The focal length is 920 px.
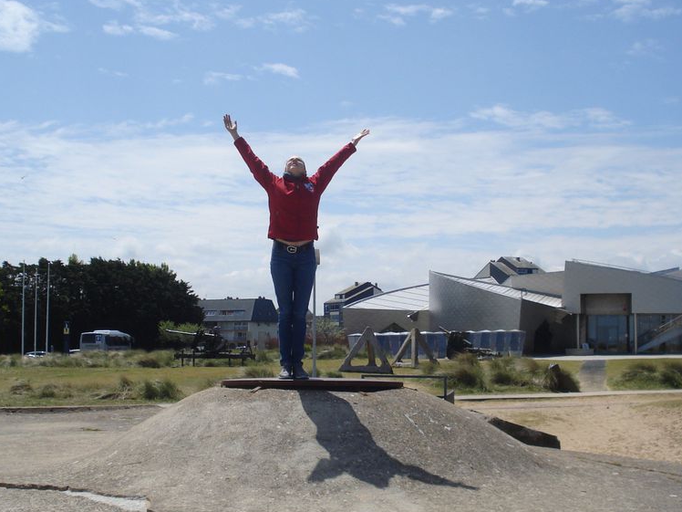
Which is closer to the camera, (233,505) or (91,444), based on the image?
(233,505)

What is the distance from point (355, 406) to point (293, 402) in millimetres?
479

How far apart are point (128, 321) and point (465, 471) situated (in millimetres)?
74318

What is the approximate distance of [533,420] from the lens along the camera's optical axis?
1729cm

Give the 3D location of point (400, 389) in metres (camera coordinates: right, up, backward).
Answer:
(0.50, -1.12, -7.72)

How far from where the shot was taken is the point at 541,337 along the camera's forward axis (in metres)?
65.4

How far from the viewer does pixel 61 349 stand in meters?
75.4

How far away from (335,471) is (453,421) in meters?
1.51

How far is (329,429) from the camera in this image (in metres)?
6.61

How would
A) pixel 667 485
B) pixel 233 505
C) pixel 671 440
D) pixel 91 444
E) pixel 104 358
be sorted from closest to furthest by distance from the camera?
1. pixel 233 505
2. pixel 667 485
3. pixel 91 444
4. pixel 671 440
5. pixel 104 358

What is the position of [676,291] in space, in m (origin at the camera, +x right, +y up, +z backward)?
(21.93, -2.34, -60.68)

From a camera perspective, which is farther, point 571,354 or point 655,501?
point 571,354

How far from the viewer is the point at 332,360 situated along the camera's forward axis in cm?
4630

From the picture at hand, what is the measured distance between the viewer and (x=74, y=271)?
77339 millimetres

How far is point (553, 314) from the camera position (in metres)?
65.9

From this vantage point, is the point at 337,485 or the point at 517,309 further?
the point at 517,309

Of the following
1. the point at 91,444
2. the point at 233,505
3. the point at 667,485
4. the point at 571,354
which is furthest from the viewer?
the point at 571,354

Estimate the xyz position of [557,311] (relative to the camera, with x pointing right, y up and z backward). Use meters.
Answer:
(15.24, -3.93, -65.11)

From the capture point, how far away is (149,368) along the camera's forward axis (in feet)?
134

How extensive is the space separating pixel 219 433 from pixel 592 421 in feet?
41.9

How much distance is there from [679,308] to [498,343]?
12.2 m

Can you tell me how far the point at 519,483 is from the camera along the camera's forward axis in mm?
6556

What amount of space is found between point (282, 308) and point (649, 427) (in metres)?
10.6
